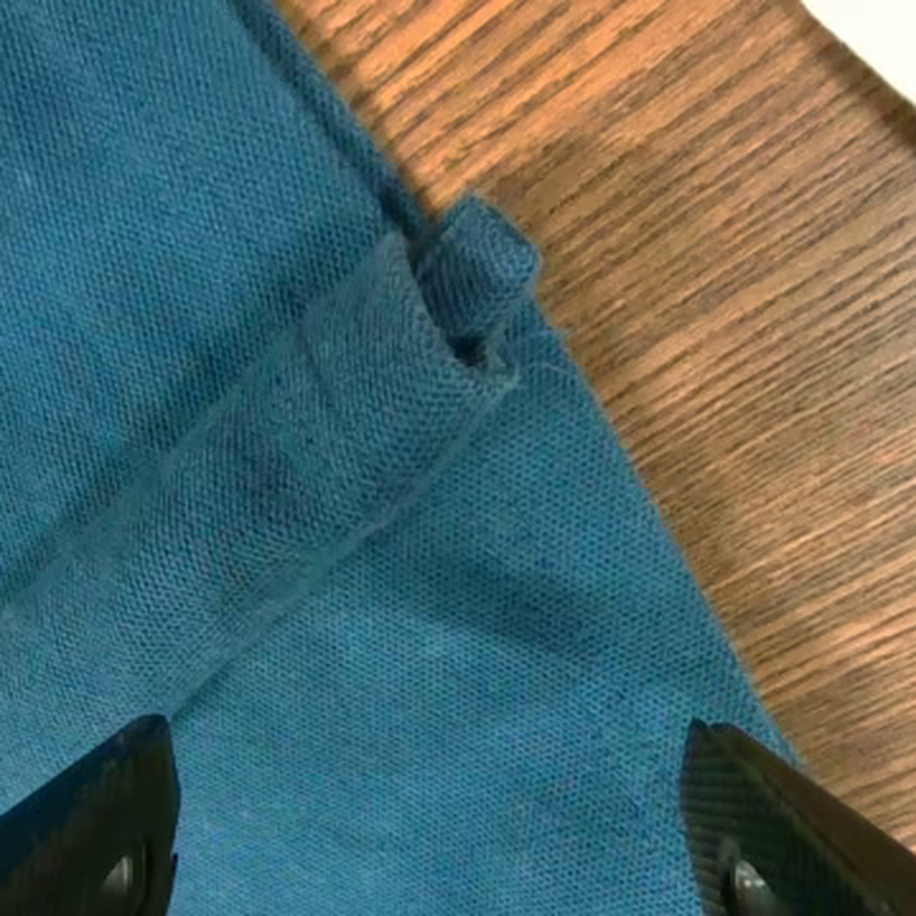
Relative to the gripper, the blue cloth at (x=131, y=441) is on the left.
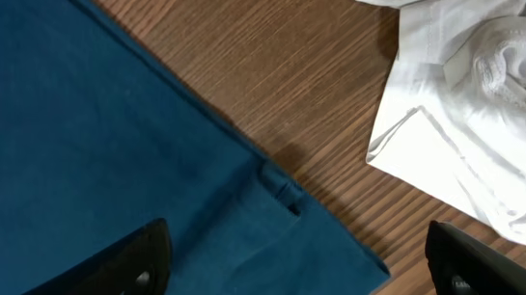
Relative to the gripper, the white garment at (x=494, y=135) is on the right.
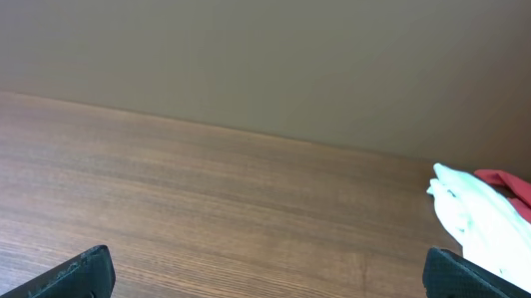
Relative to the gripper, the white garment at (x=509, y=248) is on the right.
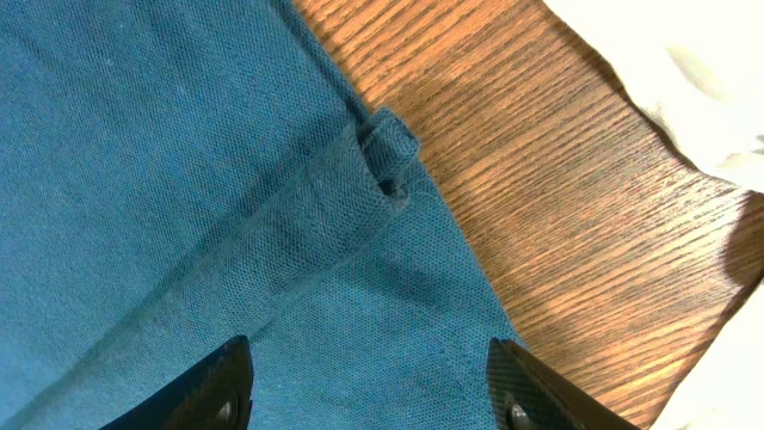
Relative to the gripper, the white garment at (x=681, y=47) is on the right.
